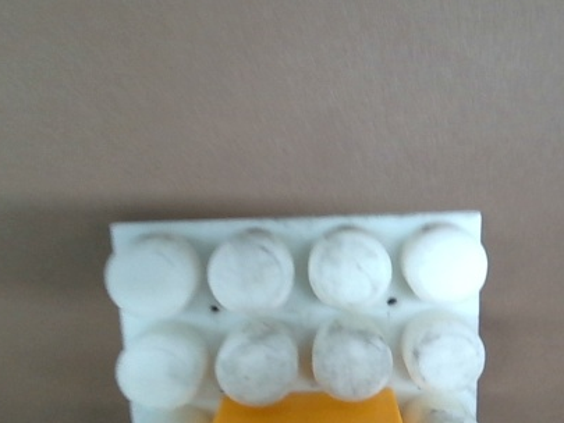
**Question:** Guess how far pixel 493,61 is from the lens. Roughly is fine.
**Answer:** 19 cm.

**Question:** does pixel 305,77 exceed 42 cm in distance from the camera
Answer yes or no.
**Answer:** No.

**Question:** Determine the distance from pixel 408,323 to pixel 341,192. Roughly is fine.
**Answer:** 5 cm.

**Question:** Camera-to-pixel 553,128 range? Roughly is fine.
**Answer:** 19 cm.

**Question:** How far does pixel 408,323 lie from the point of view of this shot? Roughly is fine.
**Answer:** 18 cm.

